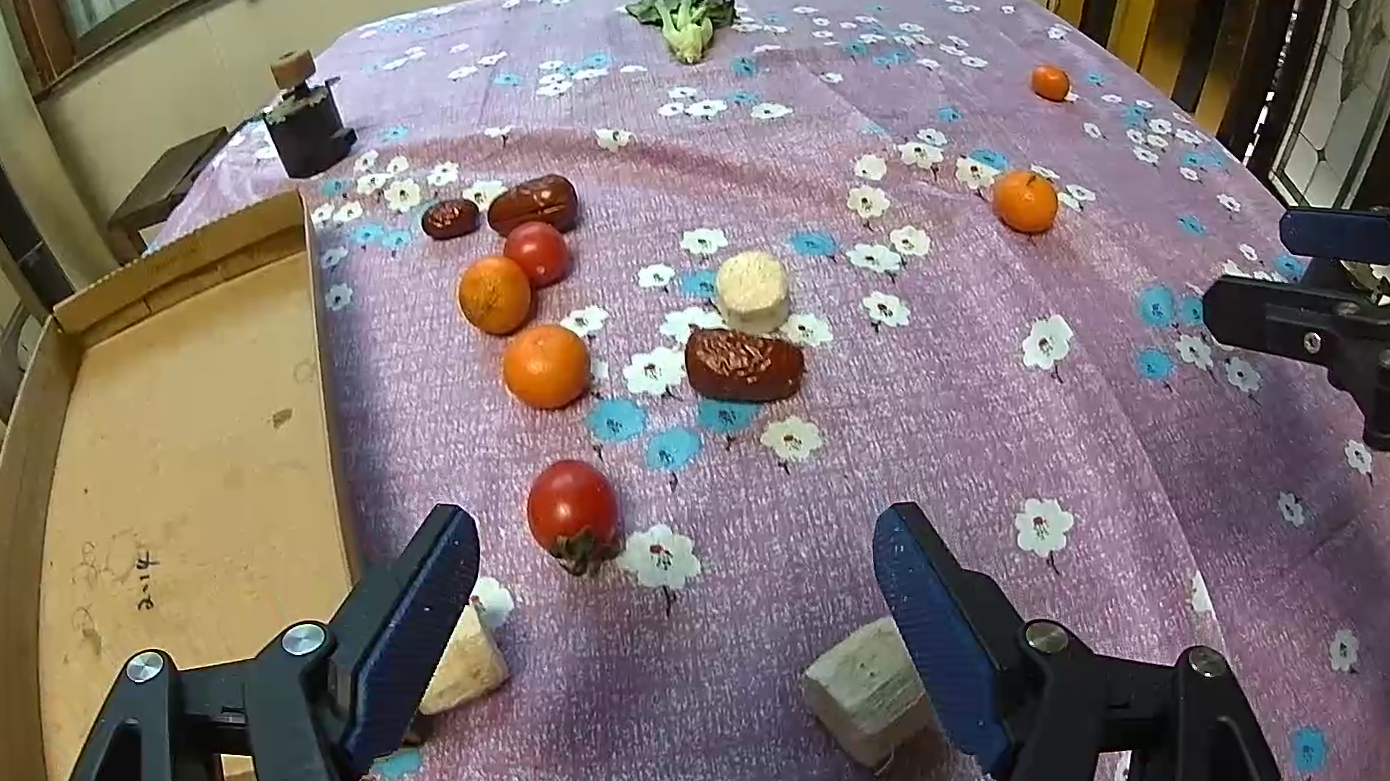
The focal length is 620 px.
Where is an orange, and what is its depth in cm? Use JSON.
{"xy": [546, 356], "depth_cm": 22.2}
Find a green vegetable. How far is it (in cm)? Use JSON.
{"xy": [691, 13], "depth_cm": 49.0}
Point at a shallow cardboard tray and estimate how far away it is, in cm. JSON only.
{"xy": [168, 487], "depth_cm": 20.0}
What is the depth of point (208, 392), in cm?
24.1
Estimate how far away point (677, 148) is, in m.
0.328
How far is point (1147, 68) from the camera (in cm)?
101.0
